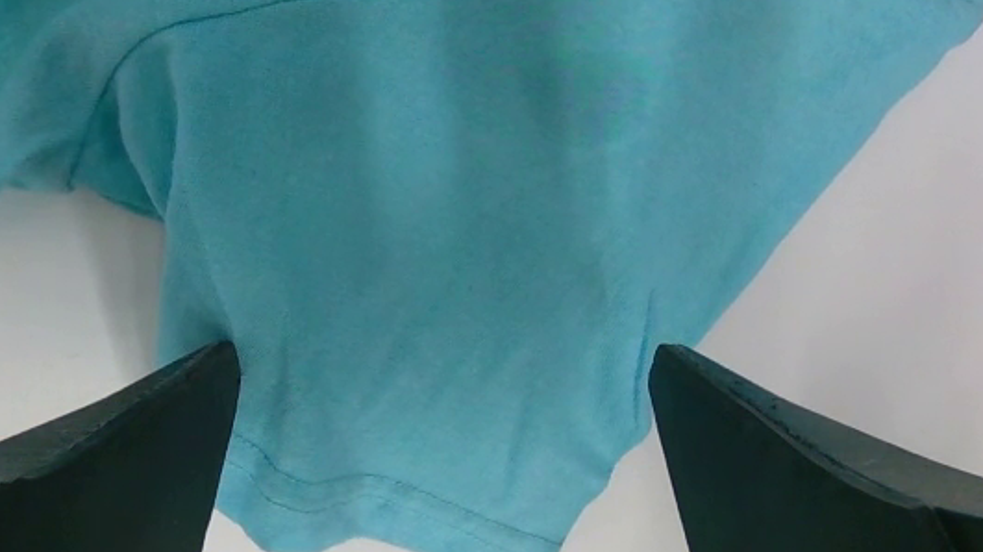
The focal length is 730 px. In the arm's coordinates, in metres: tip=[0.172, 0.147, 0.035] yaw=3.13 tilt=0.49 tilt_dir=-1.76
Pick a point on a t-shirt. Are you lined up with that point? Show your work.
T-shirt: pixel (471, 106)
Spot straight below the gripper: (436, 317)
Gap right in the picture: about 0.007 m
Gap up in the picture: about 0.048 m
Picture right, in the arm's axes = (cos(yaw), sin(yaw)) = (cos(3.13), sin(3.13)) = (-1.000, 0.012)
Picture up, in the arm's axes = (-sin(yaw), cos(yaw)) = (-0.012, -1.000)
Move = gap right * picture right + gap up * picture up = 0.007 * (-1.000, 0.012) + 0.048 * (-0.012, -1.000) = (-0.008, -0.048) m
New position = tip + move = (0.172, 0.147) + (-0.008, -0.048) = (0.164, 0.099) m
Length of the move = sqrt((-0.008)^2 + (-0.048)^2) = 0.049 m
Lined up (within 0.02 m)? 0.049 >= 0.02, so no
